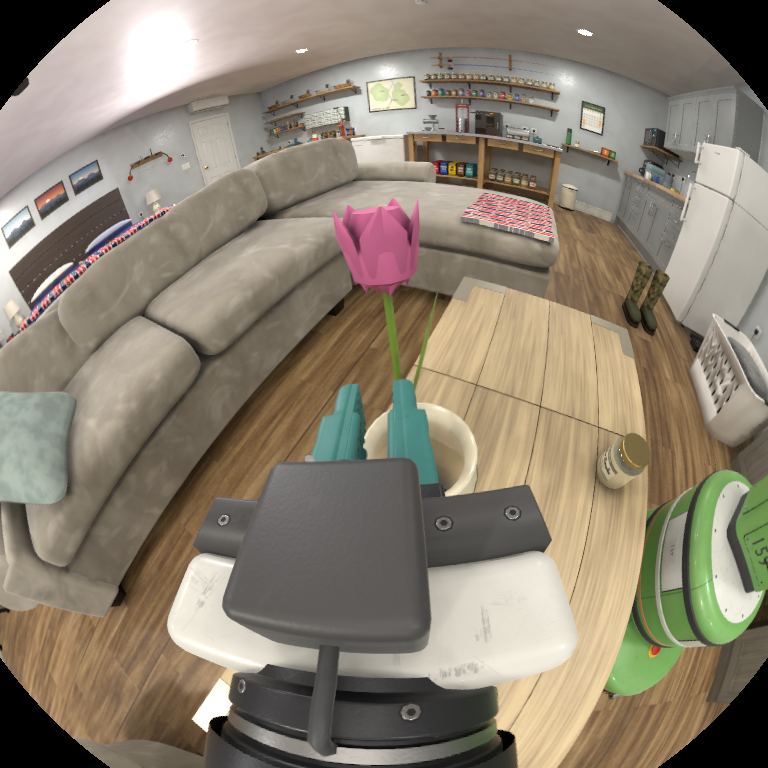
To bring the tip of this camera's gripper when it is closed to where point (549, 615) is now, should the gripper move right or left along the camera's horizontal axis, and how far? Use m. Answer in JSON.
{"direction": "right", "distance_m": 0.035}

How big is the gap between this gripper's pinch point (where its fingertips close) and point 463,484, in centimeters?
10.2

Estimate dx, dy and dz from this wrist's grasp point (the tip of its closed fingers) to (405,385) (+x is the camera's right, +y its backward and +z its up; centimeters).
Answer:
(1.4, 1.5, 1.0)

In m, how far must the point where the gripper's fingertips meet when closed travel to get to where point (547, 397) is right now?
0.452

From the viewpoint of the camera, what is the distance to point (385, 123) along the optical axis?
3313 millimetres

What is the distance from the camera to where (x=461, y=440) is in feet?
0.778

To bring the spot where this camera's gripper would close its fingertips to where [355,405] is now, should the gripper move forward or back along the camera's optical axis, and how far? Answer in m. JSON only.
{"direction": "back", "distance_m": 0.023}

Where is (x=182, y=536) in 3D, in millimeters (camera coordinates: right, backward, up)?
(-730, -743, -553)

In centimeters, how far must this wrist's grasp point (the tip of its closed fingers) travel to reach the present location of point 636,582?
50.5

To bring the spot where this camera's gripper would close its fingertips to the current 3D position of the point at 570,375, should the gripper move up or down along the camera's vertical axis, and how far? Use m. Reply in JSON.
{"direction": "up", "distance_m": 0.029}

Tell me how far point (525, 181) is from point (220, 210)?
3728 mm

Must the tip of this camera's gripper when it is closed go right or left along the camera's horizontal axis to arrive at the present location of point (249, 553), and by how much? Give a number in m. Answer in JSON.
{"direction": "left", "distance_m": 0.019}

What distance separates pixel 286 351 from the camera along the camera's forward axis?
1.135 metres

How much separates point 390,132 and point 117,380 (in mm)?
5129

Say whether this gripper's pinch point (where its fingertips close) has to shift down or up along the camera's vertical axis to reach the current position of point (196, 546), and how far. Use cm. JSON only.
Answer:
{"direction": "down", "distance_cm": 3.4}

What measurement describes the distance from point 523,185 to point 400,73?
106.49 inches

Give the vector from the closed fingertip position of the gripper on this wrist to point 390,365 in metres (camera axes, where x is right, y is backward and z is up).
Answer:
(0.030, -1.036, 0.089)

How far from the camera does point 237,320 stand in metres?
0.807

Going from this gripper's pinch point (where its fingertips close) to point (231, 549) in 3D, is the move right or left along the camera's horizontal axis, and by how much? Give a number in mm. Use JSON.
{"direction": "left", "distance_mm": 37}

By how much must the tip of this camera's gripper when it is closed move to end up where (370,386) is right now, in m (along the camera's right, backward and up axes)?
(-0.051, -0.971, 0.001)
